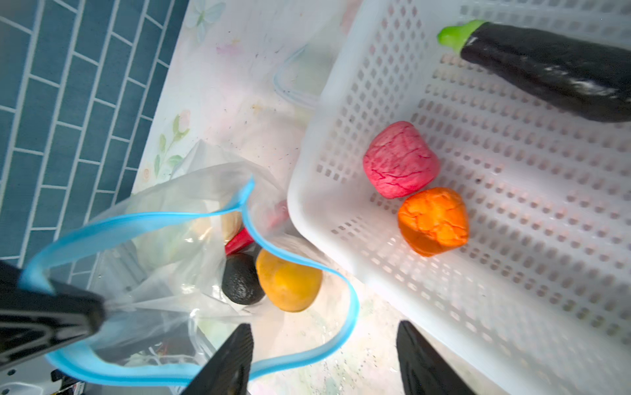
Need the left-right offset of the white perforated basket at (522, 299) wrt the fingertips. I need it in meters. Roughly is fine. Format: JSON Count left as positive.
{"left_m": -0.19}
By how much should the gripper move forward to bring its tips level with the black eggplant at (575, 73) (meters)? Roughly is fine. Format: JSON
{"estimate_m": 0.13}
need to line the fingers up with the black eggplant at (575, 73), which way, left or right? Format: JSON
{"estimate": "right"}
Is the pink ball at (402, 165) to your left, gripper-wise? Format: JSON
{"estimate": false}
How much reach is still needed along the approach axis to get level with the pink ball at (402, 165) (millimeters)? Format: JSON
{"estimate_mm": 130}
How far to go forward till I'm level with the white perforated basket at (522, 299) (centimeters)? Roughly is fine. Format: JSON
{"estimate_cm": 9}
